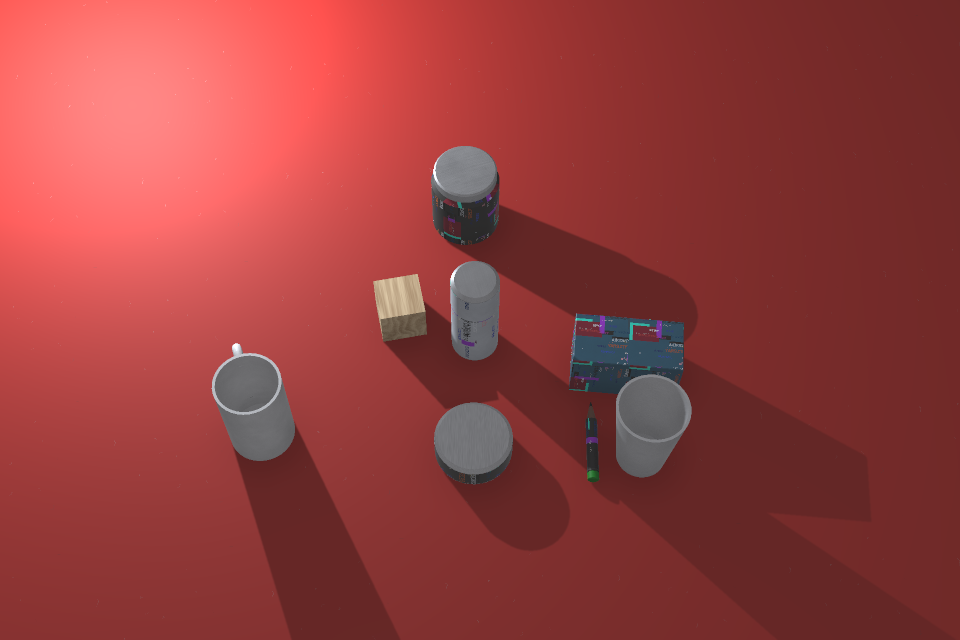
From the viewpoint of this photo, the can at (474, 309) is 4.3 ft away.
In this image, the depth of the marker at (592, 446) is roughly 4.4 ft.
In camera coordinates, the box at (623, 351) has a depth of 4.4 ft.
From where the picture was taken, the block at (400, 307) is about 4.6 ft away.
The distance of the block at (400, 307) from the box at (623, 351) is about 0.8 ft.
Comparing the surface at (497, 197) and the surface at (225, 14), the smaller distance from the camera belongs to the surface at (497, 197).
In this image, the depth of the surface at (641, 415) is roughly 4.4 ft.
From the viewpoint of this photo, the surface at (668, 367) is 4.4 ft away.
